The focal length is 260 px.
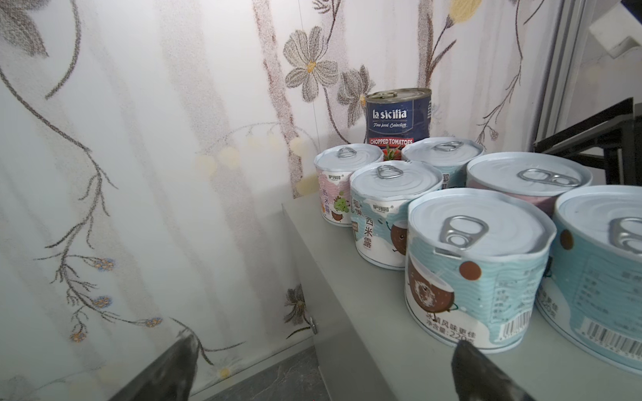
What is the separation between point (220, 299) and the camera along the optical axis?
0.489m

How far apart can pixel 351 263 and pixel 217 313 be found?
1.259 ft

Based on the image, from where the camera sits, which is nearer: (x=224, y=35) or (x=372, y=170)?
(x=372, y=170)

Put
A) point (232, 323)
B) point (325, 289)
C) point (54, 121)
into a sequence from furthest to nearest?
point (232, 323) > point (54, 121) > point (325, 289)

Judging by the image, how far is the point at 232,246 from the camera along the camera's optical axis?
46.7 centimetres

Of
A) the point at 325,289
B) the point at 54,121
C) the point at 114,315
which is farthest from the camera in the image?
the point at 114,315

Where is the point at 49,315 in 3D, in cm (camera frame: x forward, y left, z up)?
(38.4, 40.2, -15.9)

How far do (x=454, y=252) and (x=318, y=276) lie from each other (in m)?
0.136

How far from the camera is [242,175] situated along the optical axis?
434mm

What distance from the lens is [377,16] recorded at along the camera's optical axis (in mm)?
435

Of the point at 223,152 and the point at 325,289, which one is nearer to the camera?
the point at 325,289

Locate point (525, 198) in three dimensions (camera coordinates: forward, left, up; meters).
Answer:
(0.165, -0.131, 0.001)

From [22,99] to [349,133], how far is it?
0.441 meters

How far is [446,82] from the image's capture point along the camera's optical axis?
53.2cm

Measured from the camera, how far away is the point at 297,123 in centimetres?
44.3

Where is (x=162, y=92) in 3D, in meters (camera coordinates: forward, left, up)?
(0.354, 0.217, 0.138)

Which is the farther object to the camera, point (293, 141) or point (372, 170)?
point (293, 141)

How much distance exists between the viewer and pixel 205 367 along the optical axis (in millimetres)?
522

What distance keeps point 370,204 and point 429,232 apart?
0.059 m

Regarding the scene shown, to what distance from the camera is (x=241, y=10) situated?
0.360m

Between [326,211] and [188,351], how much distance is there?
204mm

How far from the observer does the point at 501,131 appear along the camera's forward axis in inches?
25.20

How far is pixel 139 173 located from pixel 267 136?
0.193 meters
